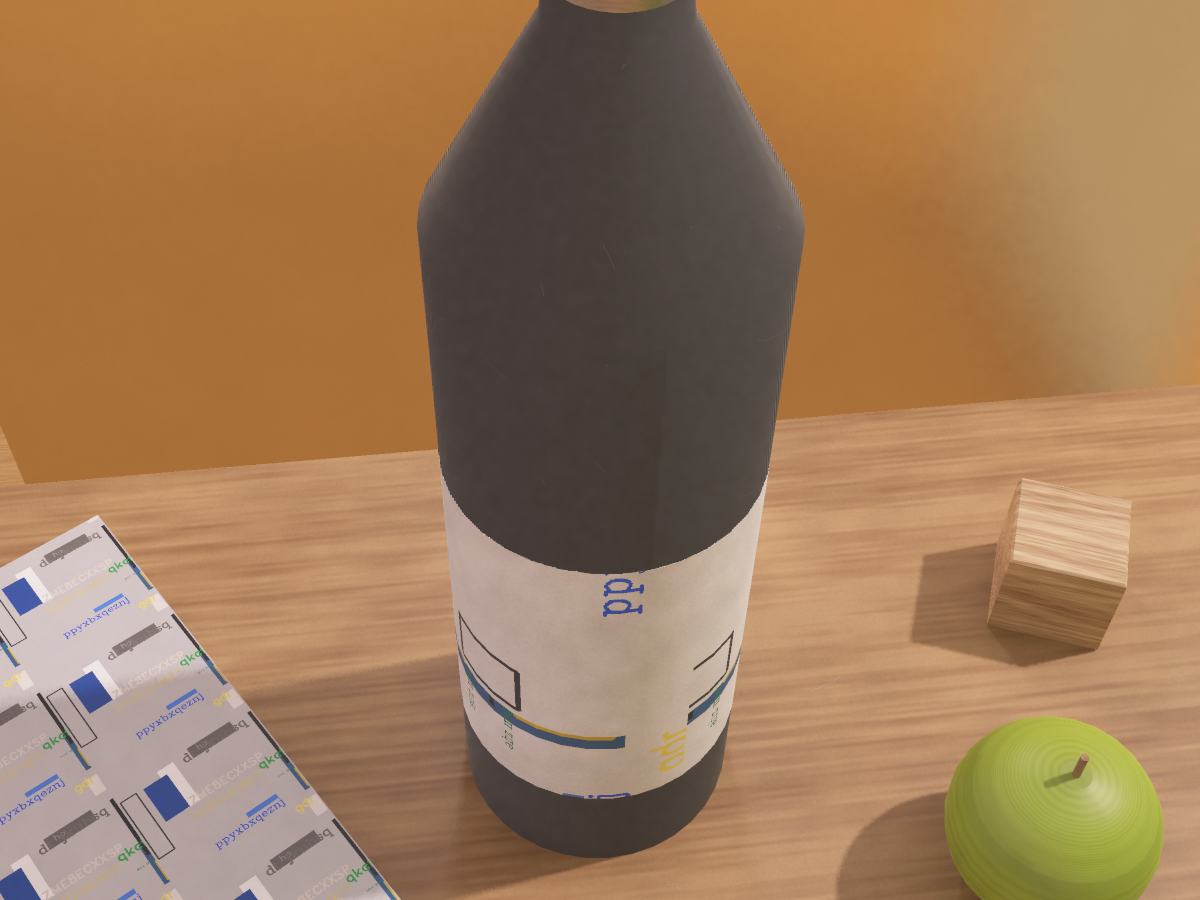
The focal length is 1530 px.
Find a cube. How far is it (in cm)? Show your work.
Pixel: (1060, 563)
Edge pixels: (1046, 637), (1077, 490)
Size in pixels = √((1077 − 1046)² + (637 − 490)²) = 150 px
True size ≈ 5.4 cm
Depth = focal length × true size / size in pixels = 1530 × 5.4 / 150 = 55.1 cm
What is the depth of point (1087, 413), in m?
0.626
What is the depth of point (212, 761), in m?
0.495
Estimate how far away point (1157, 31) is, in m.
0.865
